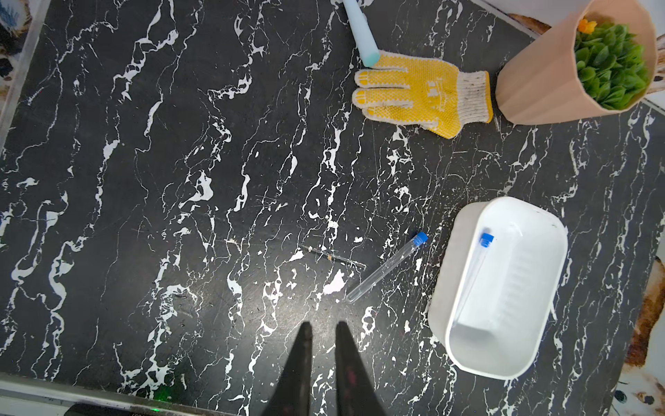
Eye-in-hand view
Operator: Hey, how wide's the yellow glove?
Robot: 10.4 centimeters.
Operator: Is it the white tub or the plant pot that's farther from the camera?
Robot: The white tub.
Operator: Can you estimate how long the white tub is?
Robot: 24.6 centimeters.
Operator: Taking depth into account, what's the distance between the white tub located at 490,341 and the plant pot located at 541,96?
Robot: 36.9 centimeters.
